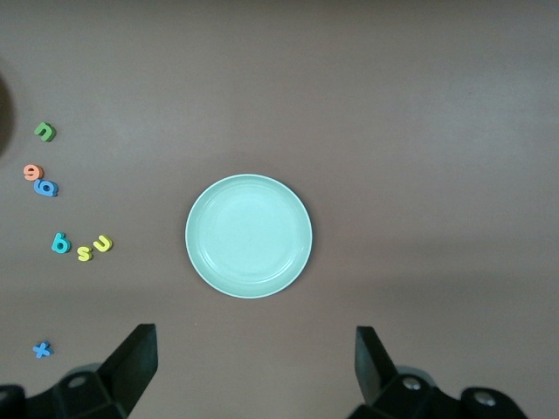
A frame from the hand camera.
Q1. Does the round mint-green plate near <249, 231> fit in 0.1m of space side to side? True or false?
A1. false

